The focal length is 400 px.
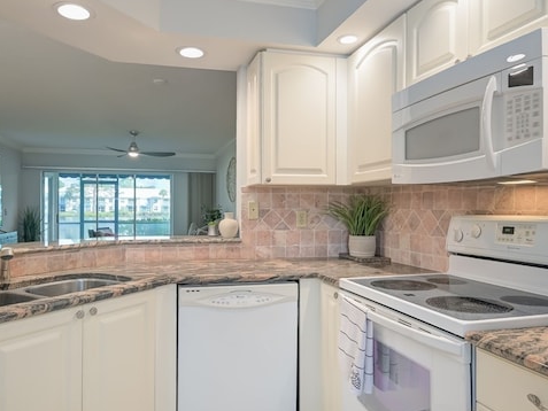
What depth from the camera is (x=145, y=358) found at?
6.19ft

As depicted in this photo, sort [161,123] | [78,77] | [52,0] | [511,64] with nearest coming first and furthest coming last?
[511,64] → [52,0] → [78,77] → [161,123]

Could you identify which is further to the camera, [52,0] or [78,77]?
[78,77]

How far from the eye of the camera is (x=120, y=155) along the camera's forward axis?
764cm

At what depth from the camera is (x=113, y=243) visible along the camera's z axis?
95.0 inches

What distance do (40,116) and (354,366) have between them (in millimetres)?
5259

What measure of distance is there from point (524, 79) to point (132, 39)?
5.90 feet

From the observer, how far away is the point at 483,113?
134 centimetres

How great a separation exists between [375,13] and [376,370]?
5.18 feet

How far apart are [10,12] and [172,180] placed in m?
7.40

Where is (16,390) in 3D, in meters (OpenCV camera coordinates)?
(-0.91, 0.65, 1.39)

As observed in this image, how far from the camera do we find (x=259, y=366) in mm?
2080

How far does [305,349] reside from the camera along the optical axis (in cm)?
212

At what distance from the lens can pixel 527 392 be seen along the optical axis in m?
0.98

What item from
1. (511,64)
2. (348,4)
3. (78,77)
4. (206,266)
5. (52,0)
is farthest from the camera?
(78,77)

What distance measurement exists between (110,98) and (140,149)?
3872 mm

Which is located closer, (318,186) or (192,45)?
(192,45)

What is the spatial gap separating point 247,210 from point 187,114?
2.90 meters

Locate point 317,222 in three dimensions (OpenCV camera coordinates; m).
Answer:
(0.29, 0.11, 2.76)

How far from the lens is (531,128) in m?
1.22

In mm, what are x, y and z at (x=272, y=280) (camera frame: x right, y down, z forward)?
(-9, 386, 2081)

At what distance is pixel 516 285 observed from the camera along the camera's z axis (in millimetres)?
1580

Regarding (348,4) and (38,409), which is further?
(348,4)
